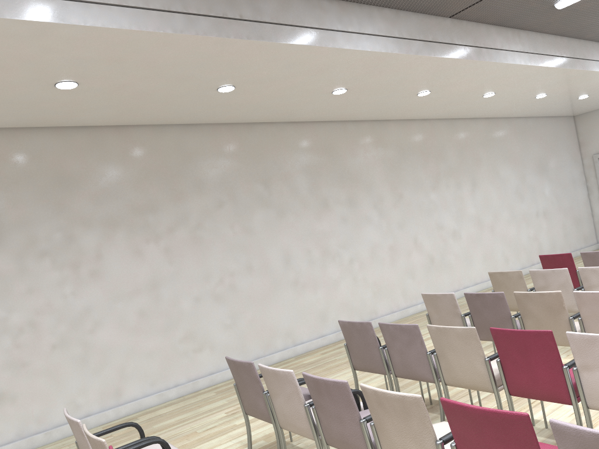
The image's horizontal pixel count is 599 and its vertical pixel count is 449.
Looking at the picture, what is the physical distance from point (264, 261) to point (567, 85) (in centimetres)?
624

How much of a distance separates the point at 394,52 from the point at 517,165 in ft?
24.0

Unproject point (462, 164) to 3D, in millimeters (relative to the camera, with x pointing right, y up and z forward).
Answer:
(3315, 1230, 10557)

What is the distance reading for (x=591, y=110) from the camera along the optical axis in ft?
42.5

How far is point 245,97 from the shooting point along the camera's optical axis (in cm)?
626

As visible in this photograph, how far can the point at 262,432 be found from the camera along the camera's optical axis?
15.9ft

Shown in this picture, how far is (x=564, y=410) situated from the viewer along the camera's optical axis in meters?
4.15

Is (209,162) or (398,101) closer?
(209,162)

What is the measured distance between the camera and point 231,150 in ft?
24.5

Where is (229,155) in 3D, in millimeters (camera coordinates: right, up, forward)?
(-1009, 991, 7426)

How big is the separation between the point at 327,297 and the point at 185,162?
3028 millimetres

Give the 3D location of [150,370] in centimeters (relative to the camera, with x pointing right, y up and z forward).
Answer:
(-184, -181, 642)

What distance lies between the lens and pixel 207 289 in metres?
6.99

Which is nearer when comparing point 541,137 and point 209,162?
point 209,162

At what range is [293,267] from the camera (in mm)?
7844

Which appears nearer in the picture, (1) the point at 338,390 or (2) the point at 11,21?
(1) the point at 338,390

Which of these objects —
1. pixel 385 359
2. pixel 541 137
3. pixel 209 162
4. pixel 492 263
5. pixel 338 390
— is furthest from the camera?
pixel 541 137

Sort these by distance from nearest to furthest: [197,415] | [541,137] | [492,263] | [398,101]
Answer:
[197,415] → [398,101] → [492,263] → [541,137]

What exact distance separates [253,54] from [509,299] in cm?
413

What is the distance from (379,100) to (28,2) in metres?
5.18

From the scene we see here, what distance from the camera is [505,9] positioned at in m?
6.29

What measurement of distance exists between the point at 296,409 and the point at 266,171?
4732 mm

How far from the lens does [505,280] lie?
6233 millimetres
